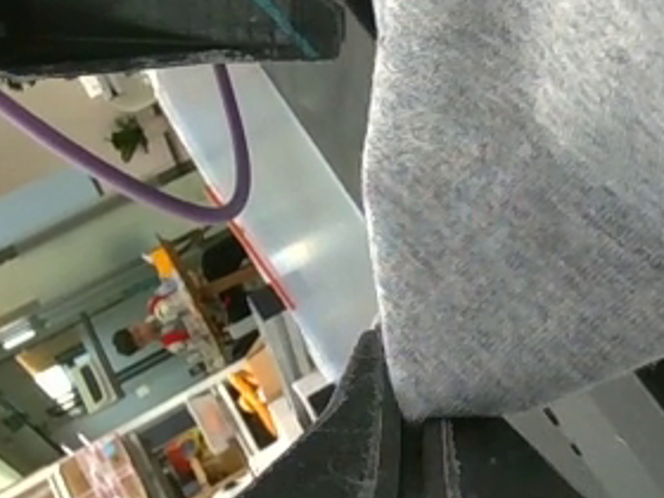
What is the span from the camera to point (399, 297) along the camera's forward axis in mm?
116

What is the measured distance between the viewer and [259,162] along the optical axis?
559 millimetres

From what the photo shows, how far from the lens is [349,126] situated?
34.0cm

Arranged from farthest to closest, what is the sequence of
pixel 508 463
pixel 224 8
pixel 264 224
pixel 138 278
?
1. pixel 138 278
2. pixel 264 224
3. pixel 224 8
4. pixel 508 463

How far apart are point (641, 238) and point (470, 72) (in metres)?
0.029

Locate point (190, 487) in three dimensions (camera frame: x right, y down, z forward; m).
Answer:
(-0.505, 0.867, 3.474)

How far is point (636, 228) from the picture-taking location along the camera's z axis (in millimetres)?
108

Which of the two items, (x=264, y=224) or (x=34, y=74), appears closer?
(x=34, y=74)

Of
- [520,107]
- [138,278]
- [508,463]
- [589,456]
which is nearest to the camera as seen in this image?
[508,463]

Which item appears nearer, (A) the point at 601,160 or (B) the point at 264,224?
(A) the point at 601,160

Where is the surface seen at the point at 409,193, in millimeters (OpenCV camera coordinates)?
(10, -7, 116)

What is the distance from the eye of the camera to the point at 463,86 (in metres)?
0.113

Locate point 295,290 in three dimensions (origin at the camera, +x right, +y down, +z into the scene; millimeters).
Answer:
(-26, 30, 692)

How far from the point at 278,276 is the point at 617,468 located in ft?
1.650

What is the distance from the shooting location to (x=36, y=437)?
4772 millimetres

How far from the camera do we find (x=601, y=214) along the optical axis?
0.360 feet

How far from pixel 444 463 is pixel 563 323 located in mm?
29

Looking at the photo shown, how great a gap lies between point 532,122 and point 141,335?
4.899 metres

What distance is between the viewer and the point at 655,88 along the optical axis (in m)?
0.100

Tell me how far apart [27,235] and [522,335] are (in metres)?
5.135

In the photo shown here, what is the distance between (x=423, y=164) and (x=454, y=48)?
0.58 inches

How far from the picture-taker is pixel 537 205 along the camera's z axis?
0.367ft
